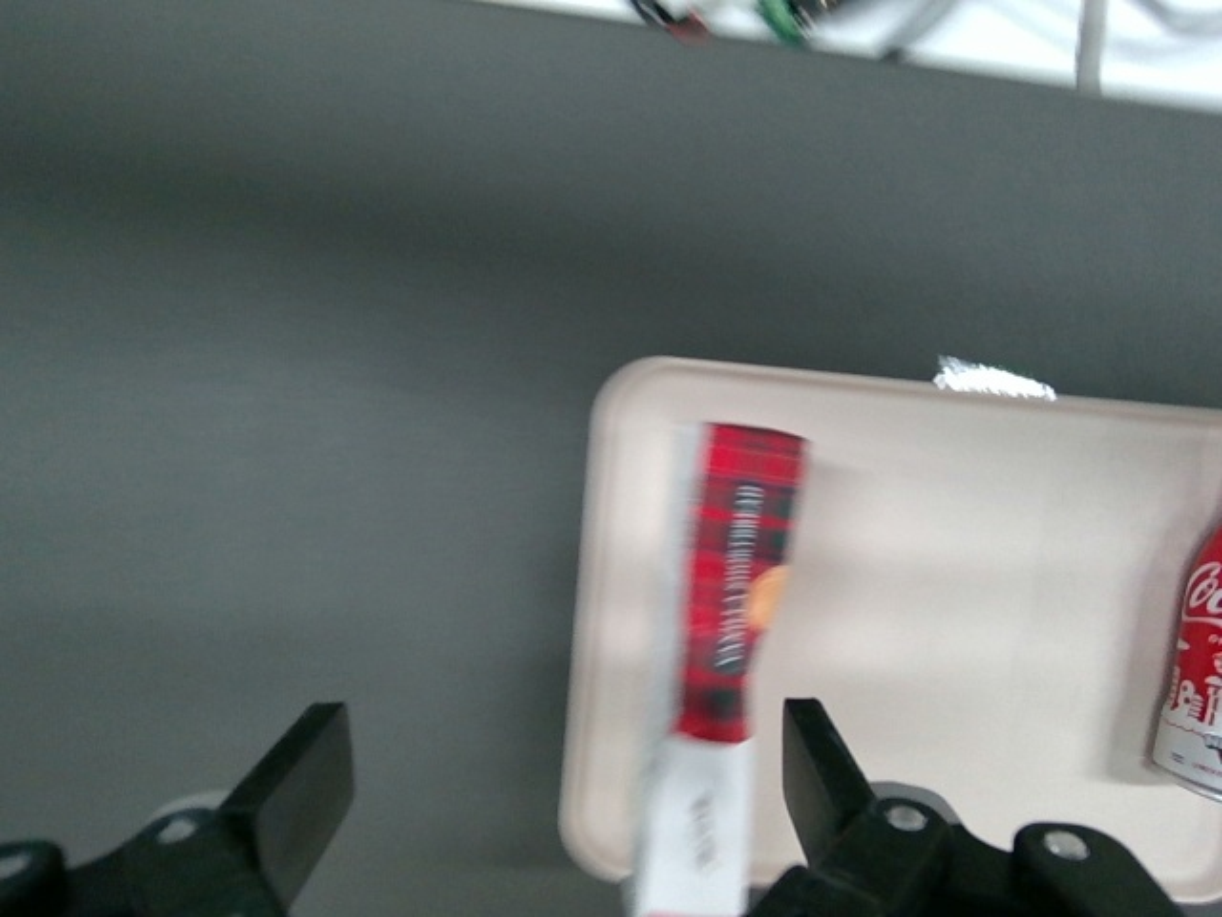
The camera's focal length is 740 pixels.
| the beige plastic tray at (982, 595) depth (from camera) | 0.388 metres |
